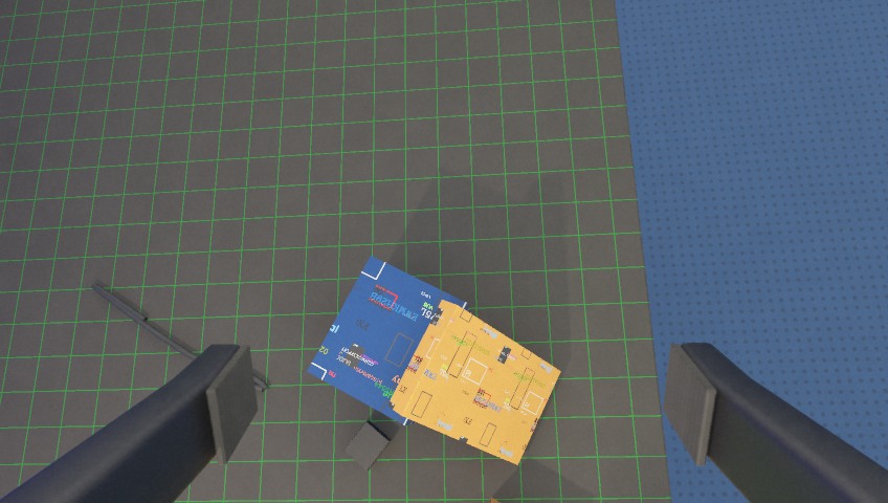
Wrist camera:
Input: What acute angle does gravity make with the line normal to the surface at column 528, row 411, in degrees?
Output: 48
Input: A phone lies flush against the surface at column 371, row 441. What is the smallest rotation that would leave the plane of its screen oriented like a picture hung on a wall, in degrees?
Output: 90
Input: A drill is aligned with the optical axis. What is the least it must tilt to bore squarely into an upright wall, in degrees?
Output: 75
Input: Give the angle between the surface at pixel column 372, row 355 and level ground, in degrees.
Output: 0
